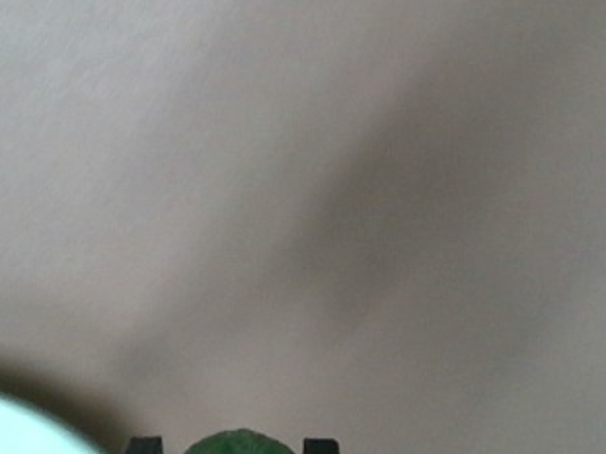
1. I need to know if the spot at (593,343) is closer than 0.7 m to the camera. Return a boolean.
True
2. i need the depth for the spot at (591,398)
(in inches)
Depth: 11.9 in.
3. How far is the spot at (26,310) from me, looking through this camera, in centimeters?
Roughly 27.5 cm from the viewpoint.
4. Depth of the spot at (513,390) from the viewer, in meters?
Close to 0.298 m.
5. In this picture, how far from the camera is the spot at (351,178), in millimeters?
Its depth is about 270 mm.
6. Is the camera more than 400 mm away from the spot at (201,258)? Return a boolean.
False
